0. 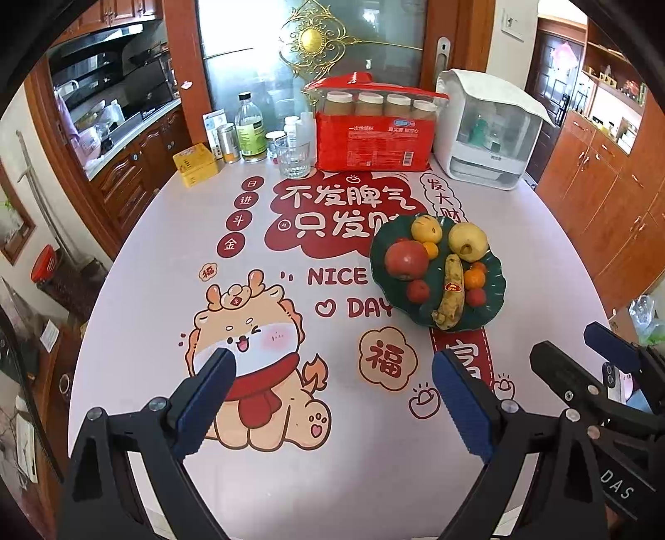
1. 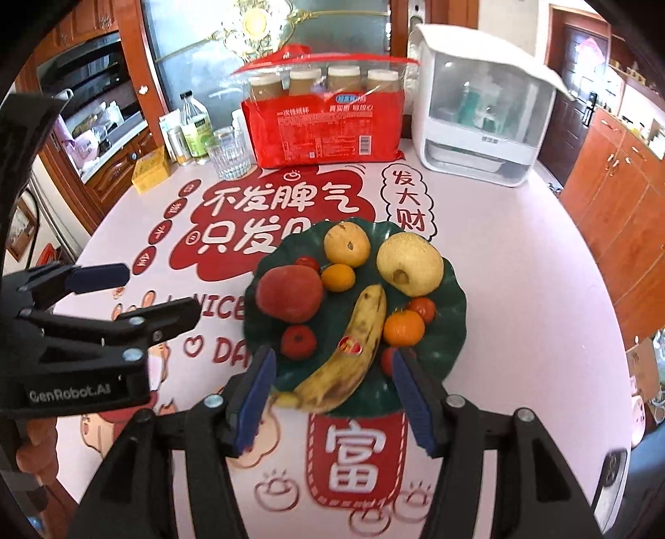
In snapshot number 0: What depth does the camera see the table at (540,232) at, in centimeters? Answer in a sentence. I'd estimate 47.9 cm.
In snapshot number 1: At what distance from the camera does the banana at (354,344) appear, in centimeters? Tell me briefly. 21.8 cm.
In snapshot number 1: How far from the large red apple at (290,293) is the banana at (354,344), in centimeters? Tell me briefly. 7.4 cm
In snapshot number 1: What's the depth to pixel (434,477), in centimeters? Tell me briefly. 17.7 cm from the camera.
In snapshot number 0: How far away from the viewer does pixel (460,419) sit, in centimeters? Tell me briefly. 7.8 cm, roughly.
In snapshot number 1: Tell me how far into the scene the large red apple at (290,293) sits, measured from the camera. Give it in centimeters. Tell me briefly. Close to 23.2 cm.
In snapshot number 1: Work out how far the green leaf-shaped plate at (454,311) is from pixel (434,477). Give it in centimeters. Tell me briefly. Close to 17.3 cm.
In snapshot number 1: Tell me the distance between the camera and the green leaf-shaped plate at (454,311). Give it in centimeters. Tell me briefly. About 24.5 cm.
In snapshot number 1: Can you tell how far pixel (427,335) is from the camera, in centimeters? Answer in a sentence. I'd estimate 23.9 cm.
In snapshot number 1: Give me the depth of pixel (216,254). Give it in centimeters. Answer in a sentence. Pixel (216,254) sits about 34.3 cm away.
